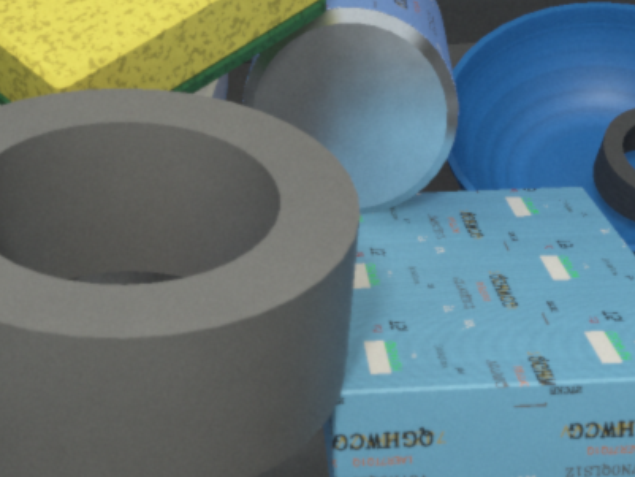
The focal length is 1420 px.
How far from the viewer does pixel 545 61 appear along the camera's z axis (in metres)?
0.619

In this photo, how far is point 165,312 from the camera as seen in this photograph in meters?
0.307

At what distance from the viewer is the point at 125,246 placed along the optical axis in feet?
1.310

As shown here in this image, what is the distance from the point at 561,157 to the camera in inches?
23.97

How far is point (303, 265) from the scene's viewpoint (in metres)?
0.326

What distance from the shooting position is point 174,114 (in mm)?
383

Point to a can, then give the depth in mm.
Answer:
(368, 78), 475 mm

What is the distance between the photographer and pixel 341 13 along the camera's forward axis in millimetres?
469

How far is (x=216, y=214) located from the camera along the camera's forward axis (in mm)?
387

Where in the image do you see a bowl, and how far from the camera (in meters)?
[593, 75], 0.622 meters
